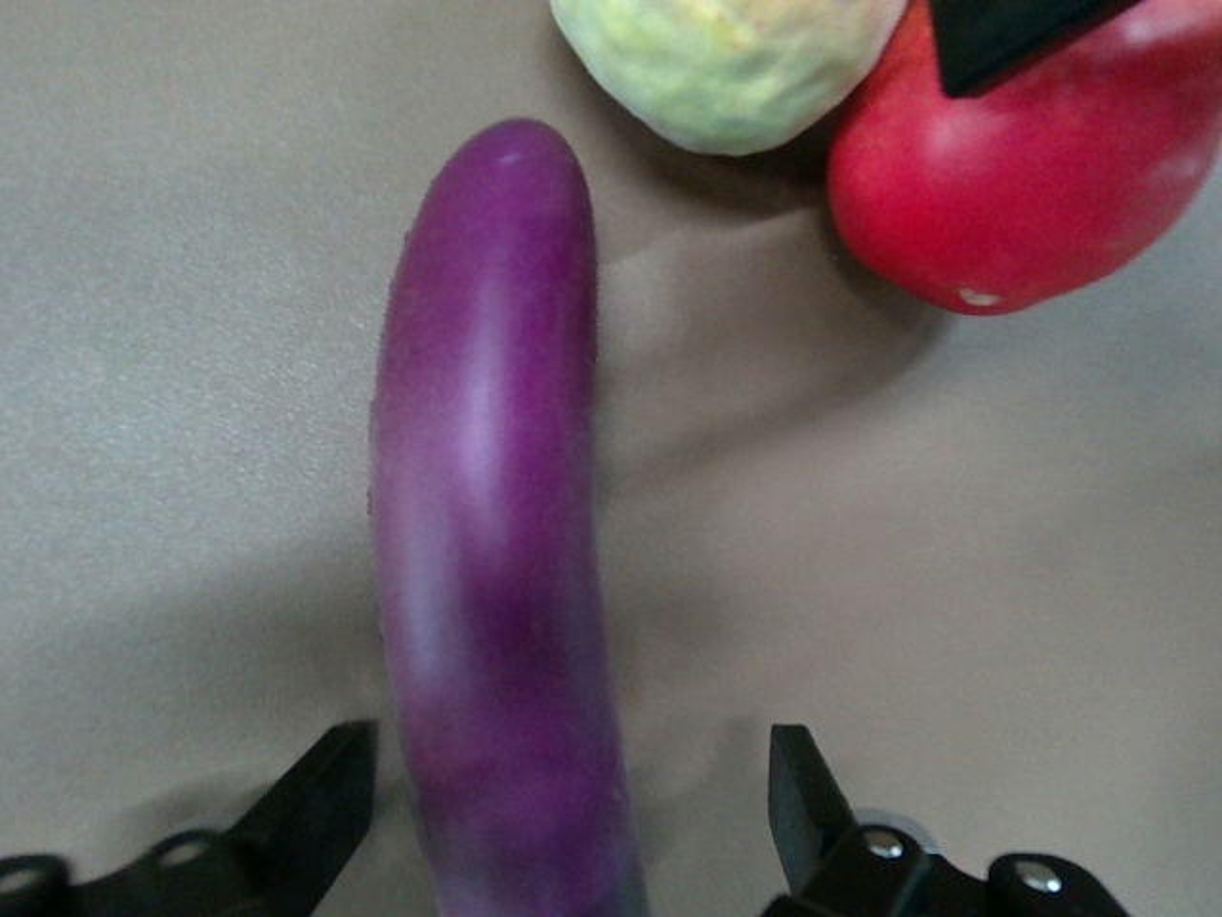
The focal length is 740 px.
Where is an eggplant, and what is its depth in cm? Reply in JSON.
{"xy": [493, 554], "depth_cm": 11.8}
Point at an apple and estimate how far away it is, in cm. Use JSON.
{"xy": [1022, 182], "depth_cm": 13.2}
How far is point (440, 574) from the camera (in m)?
0.118
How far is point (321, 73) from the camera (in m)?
0.152
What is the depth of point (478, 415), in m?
0.116
